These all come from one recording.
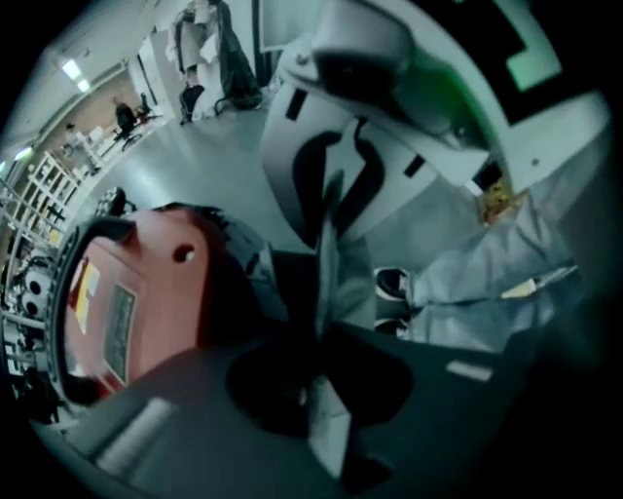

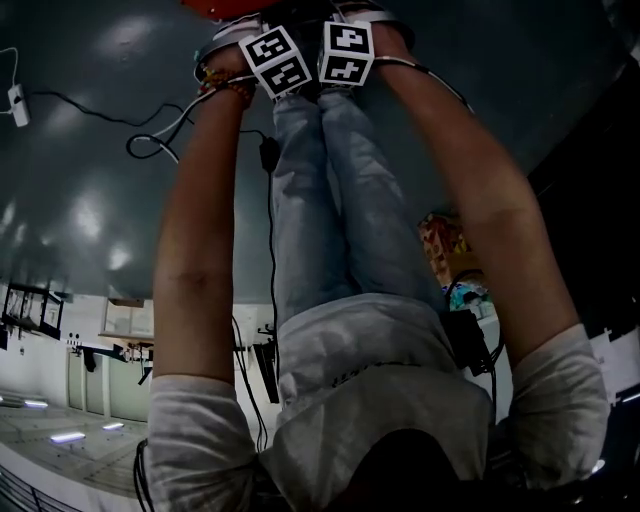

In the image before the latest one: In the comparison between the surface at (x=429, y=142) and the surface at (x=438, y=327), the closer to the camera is the surface at (x=429, y=142).
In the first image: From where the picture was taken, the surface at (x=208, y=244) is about 3.0 inches away.
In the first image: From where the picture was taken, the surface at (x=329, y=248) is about 4.2 inches away.
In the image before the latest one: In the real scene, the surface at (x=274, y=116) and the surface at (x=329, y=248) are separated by 3.5 inches, point to point.
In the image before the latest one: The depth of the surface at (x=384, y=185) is 3.0 inches.
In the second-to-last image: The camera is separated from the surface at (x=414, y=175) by 2.6 inches.
